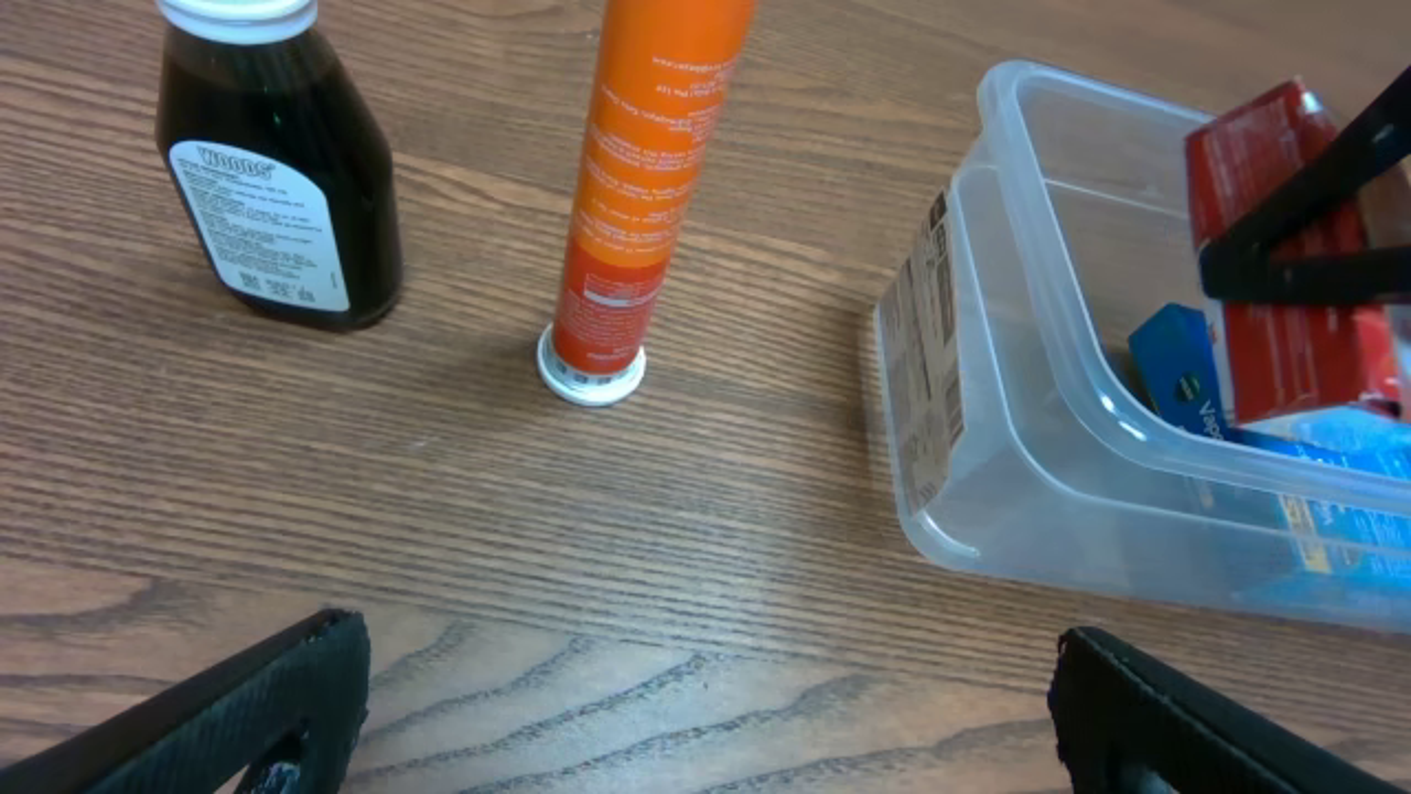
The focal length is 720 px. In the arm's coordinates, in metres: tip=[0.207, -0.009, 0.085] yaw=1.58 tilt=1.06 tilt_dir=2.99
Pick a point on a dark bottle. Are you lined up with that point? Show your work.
Dark bottle: at (272, 144)
Where the gripper would land if it went straight down: (591, 748)
Error right in the image ≈ -0.092 m
Error up in the image ≈ 0.109 m
Image right, in the arm's axes = (cos(yaw), sin(yaw)) = (cos(1.58), sin(1.58)) = (-0.009, 1.000)
Image up, in the arm's axes = (-sin(yaw), cos(yaw)) = (-1.000, -0.009)
Move = error right × image right + error up × image up = -0.092 × (-0.009, 1.000) + 0.109 × (-1.000, -0.009) = (-0.108, -0.093) m
New position = tip + move = (0.207, -0.009) + (-0.108, -0.093) = (0.099, -0.102) m
Distance to move = √((-0.108)² + (-0.093)²) = 0.143 m
Lined up (within 0.02 m)? 0.143 ≥ 0.02, so no
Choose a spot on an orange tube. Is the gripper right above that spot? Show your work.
Orange tube: at (673, 40)
Where the gripper would land if it went straight down: (591, 748)
Error right in the image ≈ -0.013 m (measured in the arm's xy plane; from this camera angle, the point appears right of the landing spot)
Error up in the image ≈ 0.100 m
Image right, in the arm's axes = (cos(yaw), sin(yaw)) = (cos(1.58), sin(1.58)) = (-0.009, 1.000)
Image up, in the arm's axes = (-sin(yaw), cos(yaw)) = (-1.000, -0.009)
Move = error right × image right + error up × image up = -0.013 × (-0.009, 1.000) + 0.100 × (-1.000, -0.009) = (-0.100, -0.014) m
New position = tip + move = (0.207, -0.009) + (-0.100, -0.014) = (0.107, -0.023) m
Distance to move = √((-0.100)² + (-0.014)²) = 0.101 m
Lined up (within 0.02 m)? 0.101 ≥ 0.02, so no
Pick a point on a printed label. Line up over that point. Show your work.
Printed label: at (256, 201)
Where the gripper would land if it went straight down: (591, 748)
Error right in the image ≈ -0.099 m
Error up in the image ≈ 0.108 m
Image right, in the arm's axes = (cos(yaw), sin(yaw)) = (cos(1.58), sin(1.58)) = (-0.009, 1.000)
Image up, in the arm's axes = (-sin(yaw), cos(yaw)) = (-1.000, -0.009)
Move = error right × image right + error up × image up = -0.099 × (-0.009, 1.000) + 0.108 × (-1.000, -0.009) = (-0.107, -0.100) m
New position = tip + move = (0.207, -0.009) + (-0.107, -0.100) = (0.100, -0.109) m
Distance to move = √((-0.107)² + (-0.100)²) = 0.146 m
Lined up already (within 0.02 m)? 0.146 ≥ 0.02, so no
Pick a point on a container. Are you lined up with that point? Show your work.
Container: at (1099, 503)
Where the gripper would land if it went straight down: (591, 748)
Error right in the image ≈ 0.109 m
Error up in the image ≈ 0.051 m
Image right, in the arm's axes = (cos(yaw), sin(yaw)) = (cos(1.58), sin(1.58)) = (-0.009, 1.000)
Image up, in the arm's axes = (-sin(yaw), cos(yaw)) = (-1.000, -0.009)
Move = error right × image right + error up × image up = 0.109 × (-0.009, 1.000) + 0.051 × (-1.000, -0.009) = (-0.052, 0.109) m
New position = tip + move = (0.207, -0.009) + (-0.052, 0.109) = (0.155, 0.100) m
Distance to move = √((-0.052)² + 0.109²) = 0.121 m
Lined up (within 0.02 m)? 0.121 ≥ 0.02, so no
